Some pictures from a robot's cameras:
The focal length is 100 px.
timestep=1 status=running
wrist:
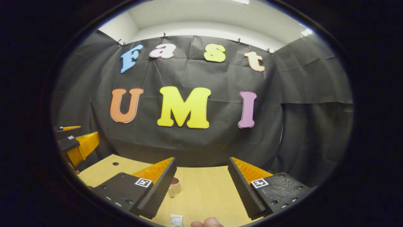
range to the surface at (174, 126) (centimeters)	64.7
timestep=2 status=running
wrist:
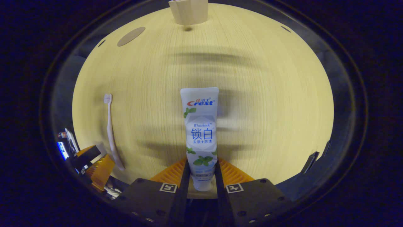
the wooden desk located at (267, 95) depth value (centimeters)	12.4
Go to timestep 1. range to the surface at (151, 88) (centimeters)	64.0
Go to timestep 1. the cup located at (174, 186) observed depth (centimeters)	36.4
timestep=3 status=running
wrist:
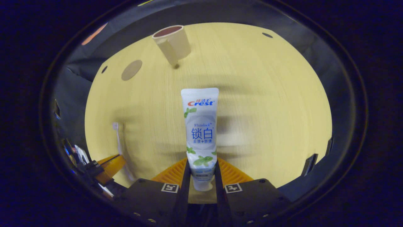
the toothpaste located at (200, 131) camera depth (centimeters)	11.5
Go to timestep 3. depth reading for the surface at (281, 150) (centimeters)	15.7
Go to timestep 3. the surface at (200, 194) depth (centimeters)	16.9
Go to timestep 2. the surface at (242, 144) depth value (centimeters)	13.6
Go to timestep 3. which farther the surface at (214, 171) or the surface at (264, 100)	surface at (264, 100)
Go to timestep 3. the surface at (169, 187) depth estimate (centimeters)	6.6
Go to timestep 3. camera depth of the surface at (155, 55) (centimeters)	25.3
